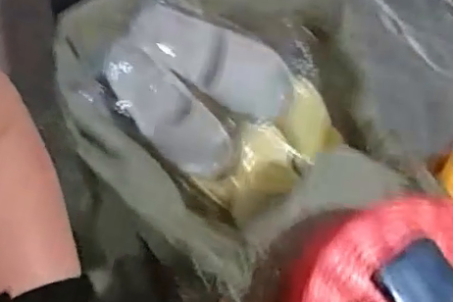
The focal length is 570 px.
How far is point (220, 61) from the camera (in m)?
0.85
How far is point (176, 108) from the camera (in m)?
0.84
